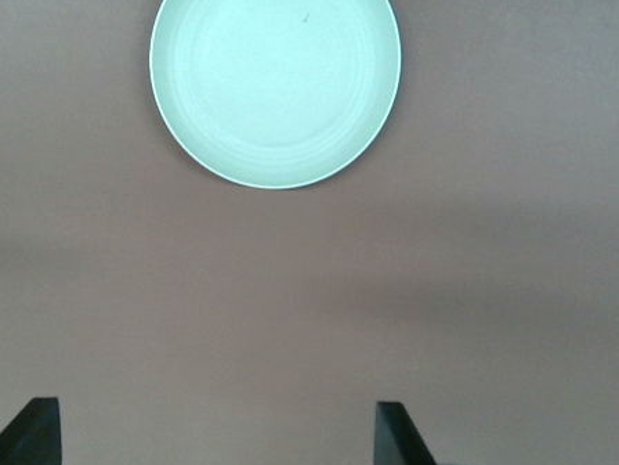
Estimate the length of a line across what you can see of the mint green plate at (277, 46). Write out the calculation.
Physical size ~ 22.5 cm
Edge pixels: (164, 2), (387, 114)
Size in the image = sqrt((387 - 164)**2 + (114 - 2)**2) = 250 px
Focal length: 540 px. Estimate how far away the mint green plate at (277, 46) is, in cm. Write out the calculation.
Depth = focal length * physical size / size in the image = 540 * 22.5 / 250 = 48.6 cm
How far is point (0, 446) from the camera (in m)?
0.12
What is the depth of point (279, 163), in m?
0.51
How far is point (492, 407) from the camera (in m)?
0.58
